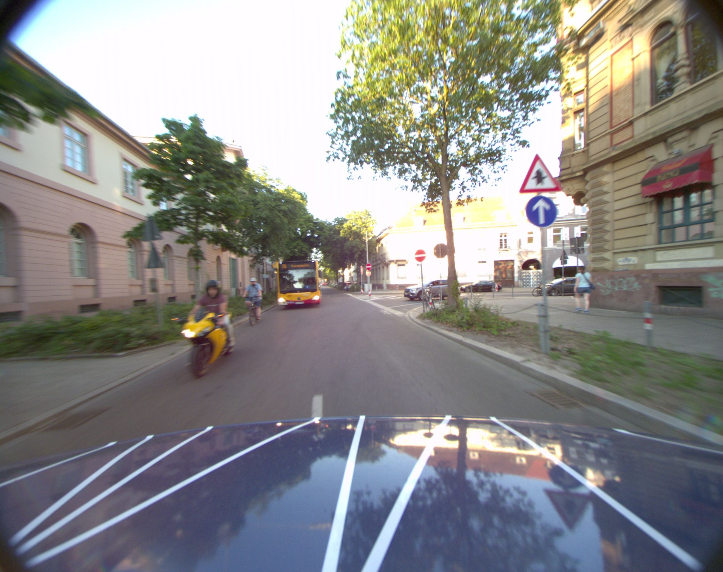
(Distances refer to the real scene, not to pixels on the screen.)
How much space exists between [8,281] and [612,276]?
805 inches

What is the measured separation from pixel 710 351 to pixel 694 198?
4810 millimetres

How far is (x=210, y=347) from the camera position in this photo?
453 centimetres

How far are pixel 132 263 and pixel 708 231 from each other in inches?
928

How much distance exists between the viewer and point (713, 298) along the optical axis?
619 centimetres

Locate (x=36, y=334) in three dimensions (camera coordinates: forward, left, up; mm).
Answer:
(6020, 7742, -1085)

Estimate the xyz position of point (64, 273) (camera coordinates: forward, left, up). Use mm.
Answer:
(10326, 12140, 636)

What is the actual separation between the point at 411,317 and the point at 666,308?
7519mm

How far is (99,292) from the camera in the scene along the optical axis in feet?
39.1

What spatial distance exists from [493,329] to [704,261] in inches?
214

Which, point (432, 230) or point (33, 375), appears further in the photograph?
point (432, 230)

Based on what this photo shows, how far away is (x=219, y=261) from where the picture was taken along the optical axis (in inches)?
980

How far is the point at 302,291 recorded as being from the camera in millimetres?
15108

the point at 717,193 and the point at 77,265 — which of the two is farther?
the point at 77,265

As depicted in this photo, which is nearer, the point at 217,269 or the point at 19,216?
the point at 19,216

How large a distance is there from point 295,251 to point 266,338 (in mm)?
29176

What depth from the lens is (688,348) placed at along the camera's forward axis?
188 inches

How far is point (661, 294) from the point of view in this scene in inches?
287

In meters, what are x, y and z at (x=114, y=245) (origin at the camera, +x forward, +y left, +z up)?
(12.85, 12.57, 2.20)

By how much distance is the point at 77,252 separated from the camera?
11.4 metres

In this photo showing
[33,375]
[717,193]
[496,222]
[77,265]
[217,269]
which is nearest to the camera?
[33,375]

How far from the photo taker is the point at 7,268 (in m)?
8.72

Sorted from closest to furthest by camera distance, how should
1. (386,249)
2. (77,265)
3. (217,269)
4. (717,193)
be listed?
1. (717,193)
2. (77,265)
3. (217,269)
4. (386,249)
